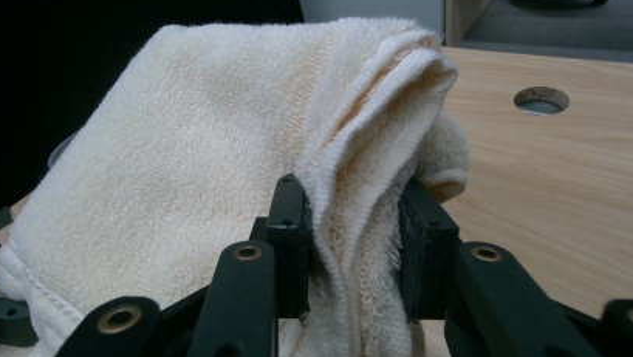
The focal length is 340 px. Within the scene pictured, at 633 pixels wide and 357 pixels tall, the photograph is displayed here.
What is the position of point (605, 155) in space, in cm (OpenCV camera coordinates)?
(24.7, -2.0, 28.4)

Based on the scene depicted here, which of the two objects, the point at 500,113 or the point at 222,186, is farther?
the point at 500,113

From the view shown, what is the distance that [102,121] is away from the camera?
144 mm

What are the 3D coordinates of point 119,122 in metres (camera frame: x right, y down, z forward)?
(-0.082, -0.023, 0.139)

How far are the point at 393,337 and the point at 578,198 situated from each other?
0.873ft

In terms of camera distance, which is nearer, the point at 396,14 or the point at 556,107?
the point at 556,107

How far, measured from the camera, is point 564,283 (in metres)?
0.228

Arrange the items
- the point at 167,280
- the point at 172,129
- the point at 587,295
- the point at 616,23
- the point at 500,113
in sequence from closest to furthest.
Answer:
the point at 167,280
the point at 172,129
the point at 587,295
the point at 500,113
the point at 616,23

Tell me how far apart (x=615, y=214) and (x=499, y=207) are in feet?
0.253

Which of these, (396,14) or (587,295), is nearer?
(587,295)

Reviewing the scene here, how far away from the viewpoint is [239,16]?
1328mm

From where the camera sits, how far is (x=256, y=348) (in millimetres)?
46

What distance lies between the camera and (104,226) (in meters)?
0.116

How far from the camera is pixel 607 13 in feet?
4.425

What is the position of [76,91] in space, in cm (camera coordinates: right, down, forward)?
(-72.9, -26.4, 101.1)

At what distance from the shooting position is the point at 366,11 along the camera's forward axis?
146.5cm

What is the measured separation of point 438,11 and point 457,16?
100 millimetres

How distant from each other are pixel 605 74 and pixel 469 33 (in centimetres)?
137.8

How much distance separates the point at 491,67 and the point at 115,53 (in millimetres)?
1098

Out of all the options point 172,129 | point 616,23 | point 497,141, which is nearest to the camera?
point 172,129

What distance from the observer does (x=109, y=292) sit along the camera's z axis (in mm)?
105

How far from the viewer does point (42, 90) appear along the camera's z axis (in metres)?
0.951

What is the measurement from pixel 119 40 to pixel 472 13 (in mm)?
1451
